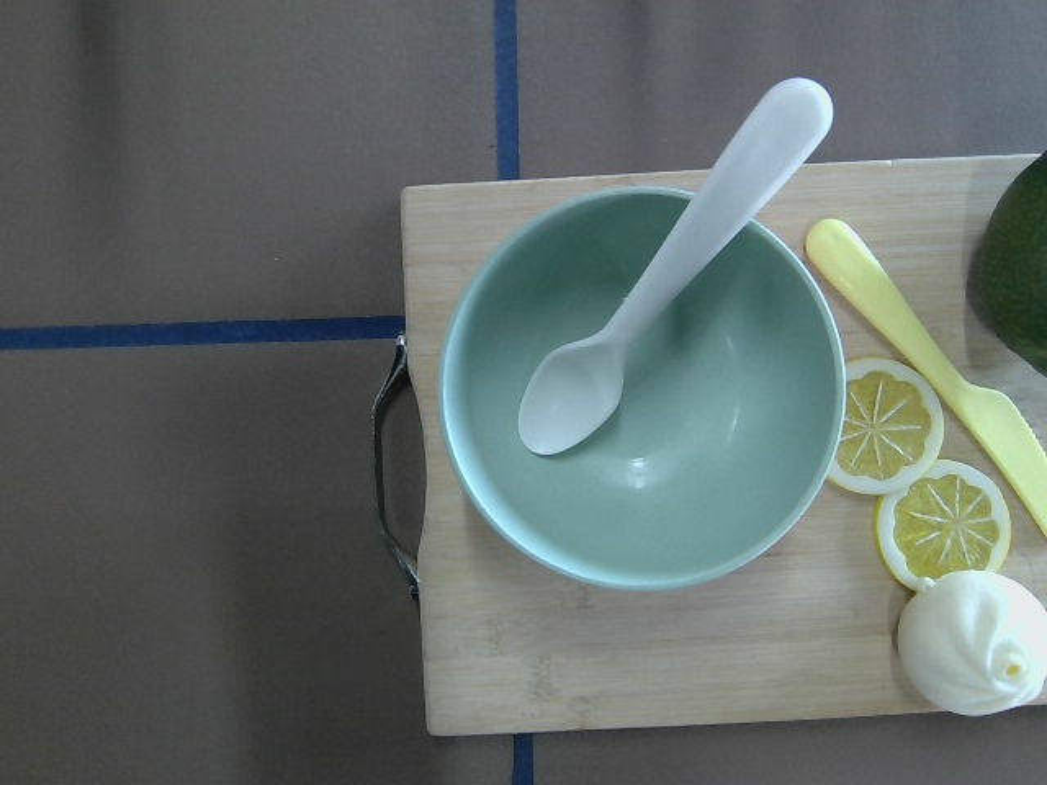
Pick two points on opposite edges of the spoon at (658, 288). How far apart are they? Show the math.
True size ≈ 15.9 cm
Edges: (527, 445), (825, 90)
Size in pixels = √((825 − 527)² + (445 − 90)²) = 463 px
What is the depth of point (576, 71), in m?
0.339
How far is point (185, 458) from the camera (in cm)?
34.3
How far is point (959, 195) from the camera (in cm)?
32.2
